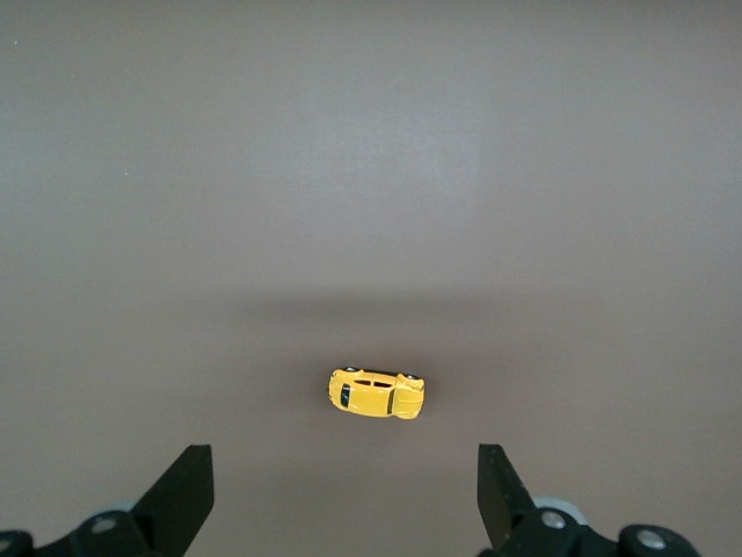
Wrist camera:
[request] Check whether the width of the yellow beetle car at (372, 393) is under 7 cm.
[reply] yes
